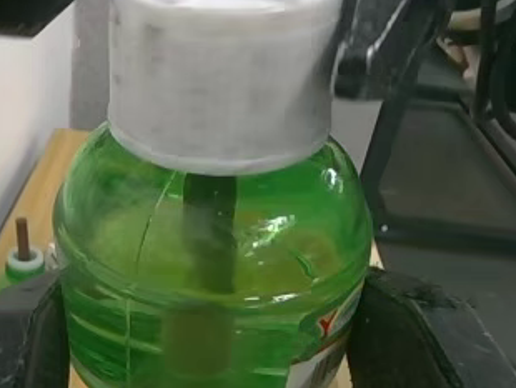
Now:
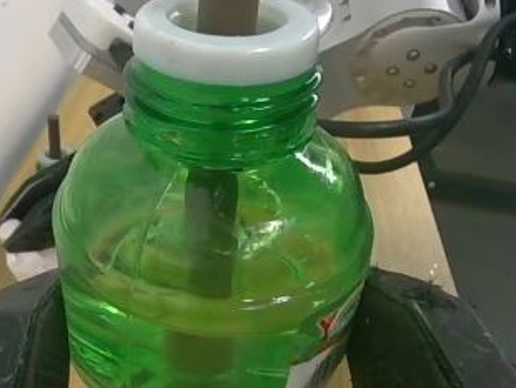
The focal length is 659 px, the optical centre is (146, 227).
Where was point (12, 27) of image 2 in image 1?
out of view
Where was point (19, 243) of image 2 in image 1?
out of view
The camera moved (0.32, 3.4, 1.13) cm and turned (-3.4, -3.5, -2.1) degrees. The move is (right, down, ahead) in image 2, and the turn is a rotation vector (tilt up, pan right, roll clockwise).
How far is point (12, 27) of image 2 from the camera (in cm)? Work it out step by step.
Same point in image 1: out of view, so can't triangulate
Estimated depth ≈ 45.8 cm
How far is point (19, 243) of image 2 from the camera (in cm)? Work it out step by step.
Same point in image 1: out of view, so can't triangulate
Estimated depth ≈ 34.3 cm
